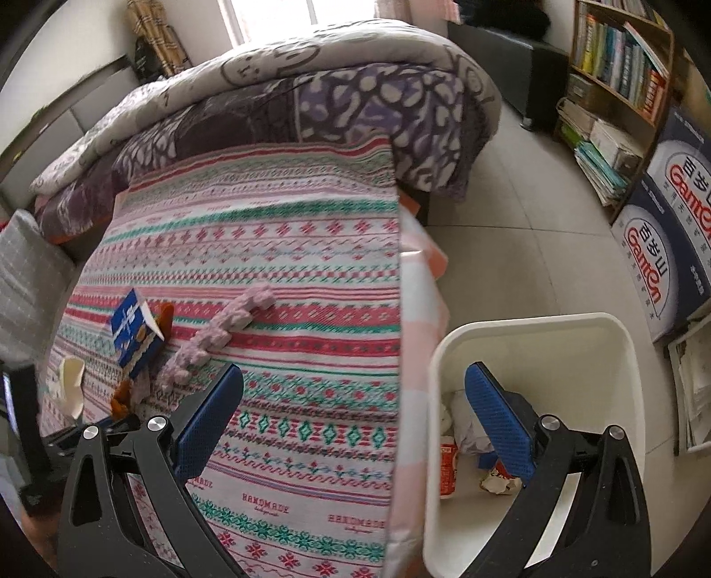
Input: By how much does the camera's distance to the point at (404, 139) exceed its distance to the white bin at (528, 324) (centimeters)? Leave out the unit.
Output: 16.1
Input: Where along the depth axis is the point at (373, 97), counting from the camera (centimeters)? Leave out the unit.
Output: 34.4
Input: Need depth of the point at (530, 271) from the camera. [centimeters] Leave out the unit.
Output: 52.1
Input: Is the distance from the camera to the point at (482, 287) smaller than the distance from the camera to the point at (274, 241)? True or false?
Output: False
